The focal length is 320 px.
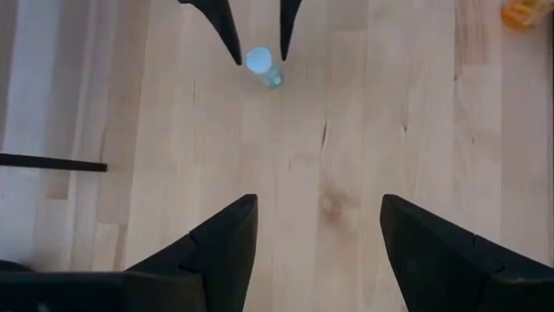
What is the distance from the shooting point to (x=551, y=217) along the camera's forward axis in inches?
12.11

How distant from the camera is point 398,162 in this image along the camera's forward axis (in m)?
0.345

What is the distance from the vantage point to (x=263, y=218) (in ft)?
1.224

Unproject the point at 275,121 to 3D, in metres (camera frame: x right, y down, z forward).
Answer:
(-0.002, -0.040, 0.381)

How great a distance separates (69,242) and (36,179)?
10.2cm

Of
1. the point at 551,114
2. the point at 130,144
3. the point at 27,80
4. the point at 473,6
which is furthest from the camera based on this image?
the point at 27,80

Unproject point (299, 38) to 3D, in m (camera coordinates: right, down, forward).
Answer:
(0.028, -0.141, 0.383)

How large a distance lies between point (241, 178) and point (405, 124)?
0.196 meters

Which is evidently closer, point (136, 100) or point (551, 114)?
point (551, 114)

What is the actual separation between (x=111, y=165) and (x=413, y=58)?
1.288 feet

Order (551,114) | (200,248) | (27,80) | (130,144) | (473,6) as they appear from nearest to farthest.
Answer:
1. (200,248)
2. (551,114)
3. (473,6)
4. (130,144)
5. (27,80)

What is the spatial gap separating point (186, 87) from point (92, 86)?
0.138 m

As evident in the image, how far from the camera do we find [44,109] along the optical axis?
45.6 cm

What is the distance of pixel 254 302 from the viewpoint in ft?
1.199

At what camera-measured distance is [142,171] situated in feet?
1.357

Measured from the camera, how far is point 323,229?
0.356m

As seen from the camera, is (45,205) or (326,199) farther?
(45,205)

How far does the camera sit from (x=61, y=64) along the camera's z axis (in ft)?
1.498

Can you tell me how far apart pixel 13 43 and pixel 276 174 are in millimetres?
436

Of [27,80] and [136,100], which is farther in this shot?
[27,80]

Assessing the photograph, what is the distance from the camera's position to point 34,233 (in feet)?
1.445

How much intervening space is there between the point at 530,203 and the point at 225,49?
14.97 inches

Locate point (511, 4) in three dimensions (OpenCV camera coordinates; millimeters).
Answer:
(241, -156, 318)
